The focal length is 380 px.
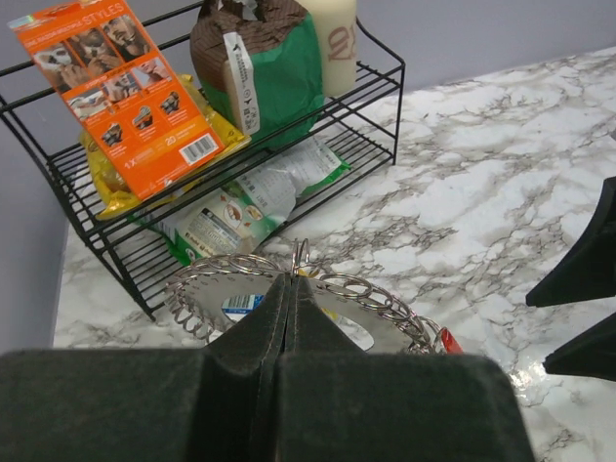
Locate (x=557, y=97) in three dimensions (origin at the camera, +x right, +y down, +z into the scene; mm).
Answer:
(459, -245, 695)

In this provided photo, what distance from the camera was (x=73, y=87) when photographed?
34.6cm

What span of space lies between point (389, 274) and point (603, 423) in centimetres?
26.5

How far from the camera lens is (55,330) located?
484mm

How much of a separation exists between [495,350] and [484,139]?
36.8 cm

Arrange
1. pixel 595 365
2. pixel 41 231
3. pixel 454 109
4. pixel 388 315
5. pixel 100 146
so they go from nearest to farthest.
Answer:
pixel 388 315, pixel 595 365, pixel 100 146, pixel 41 231, pixel 454 109

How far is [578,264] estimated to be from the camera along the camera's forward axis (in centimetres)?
30.5

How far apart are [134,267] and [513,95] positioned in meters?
0.720

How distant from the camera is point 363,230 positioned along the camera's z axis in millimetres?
546

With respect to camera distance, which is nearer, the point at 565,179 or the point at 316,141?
the point at 316,141

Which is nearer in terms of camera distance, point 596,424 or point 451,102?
point 596,424

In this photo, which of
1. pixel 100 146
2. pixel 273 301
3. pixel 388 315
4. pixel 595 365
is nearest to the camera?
pixel 273 301

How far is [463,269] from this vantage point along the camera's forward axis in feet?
1.631

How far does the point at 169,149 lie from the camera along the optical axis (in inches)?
14.67

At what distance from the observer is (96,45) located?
13.91 inches

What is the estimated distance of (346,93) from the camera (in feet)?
1.673

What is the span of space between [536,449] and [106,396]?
463 mm

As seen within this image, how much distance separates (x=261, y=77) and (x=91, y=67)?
15.6cm

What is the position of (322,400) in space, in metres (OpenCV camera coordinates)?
(0.001, 0.014, 0.031)

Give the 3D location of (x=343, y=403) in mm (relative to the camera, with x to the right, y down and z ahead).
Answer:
(3, 14, 31)

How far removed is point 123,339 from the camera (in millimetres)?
470

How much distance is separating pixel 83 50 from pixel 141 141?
0.094 metres
